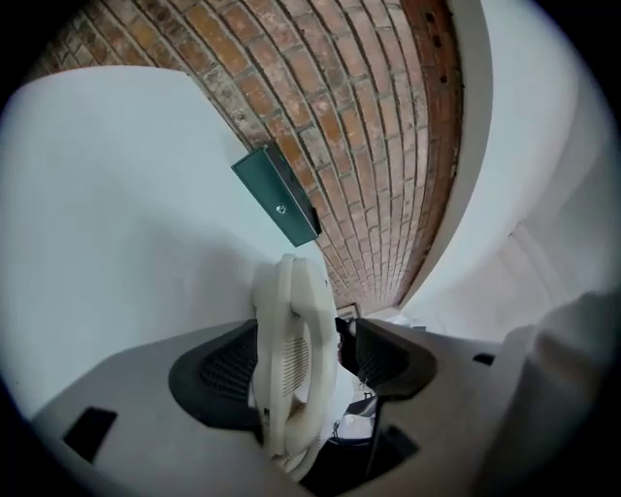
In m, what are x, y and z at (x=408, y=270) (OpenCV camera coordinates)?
(0.892, 0.194, 1.172)

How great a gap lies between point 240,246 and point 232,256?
0.025 m

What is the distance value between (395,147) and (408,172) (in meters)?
0.123

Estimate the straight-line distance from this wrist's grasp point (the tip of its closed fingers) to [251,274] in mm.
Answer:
117

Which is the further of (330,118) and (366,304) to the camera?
(366,304)

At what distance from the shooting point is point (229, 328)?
6.7 cm

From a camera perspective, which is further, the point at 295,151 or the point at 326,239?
the point at 326,239

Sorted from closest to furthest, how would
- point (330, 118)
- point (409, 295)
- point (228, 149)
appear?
1. point (228, 149)
2. point (330, 118)
3. point (409, 295)

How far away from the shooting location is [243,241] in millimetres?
196

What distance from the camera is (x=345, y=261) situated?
0.843 metres

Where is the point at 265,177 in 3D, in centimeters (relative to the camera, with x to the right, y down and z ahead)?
(-8.2, -13.2, 24.9)

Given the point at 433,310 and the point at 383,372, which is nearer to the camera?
the point at 383,372

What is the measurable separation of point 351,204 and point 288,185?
31.7 cm

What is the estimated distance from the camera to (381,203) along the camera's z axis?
1.778ft

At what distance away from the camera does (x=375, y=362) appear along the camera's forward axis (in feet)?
0.206

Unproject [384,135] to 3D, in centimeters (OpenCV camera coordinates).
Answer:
(21.8, -33.1, 33.8)

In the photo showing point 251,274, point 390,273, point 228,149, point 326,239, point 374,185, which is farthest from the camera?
point 390,273

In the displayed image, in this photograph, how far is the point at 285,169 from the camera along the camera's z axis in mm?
323

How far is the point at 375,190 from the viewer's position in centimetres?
49.2

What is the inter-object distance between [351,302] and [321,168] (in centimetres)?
155.1

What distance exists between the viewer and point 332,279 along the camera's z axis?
1.000 m

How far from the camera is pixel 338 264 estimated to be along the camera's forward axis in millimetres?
854

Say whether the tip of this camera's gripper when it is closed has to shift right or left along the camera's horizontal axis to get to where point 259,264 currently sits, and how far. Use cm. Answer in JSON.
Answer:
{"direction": "left", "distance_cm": 8.4}

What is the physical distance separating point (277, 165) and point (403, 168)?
1.459ft

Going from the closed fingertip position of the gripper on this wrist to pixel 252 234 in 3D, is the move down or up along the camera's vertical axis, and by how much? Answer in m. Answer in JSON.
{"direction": "up", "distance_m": 0.077}

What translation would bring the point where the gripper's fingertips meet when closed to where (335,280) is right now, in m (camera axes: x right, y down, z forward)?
(0.173, 0.169, 0.915)

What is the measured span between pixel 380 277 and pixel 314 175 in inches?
41.55
